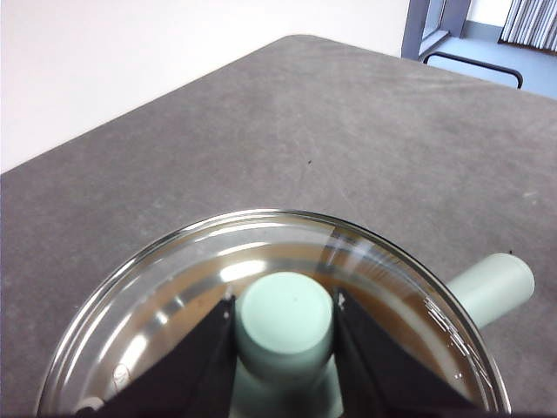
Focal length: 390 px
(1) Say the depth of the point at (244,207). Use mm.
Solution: 446mm
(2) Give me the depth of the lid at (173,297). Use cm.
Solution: 17.7cm
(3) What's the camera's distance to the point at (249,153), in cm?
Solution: 52.3cm
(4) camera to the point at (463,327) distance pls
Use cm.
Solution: 16.1cm
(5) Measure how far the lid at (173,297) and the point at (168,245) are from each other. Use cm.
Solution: 2.4cm
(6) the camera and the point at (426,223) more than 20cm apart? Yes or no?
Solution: yes
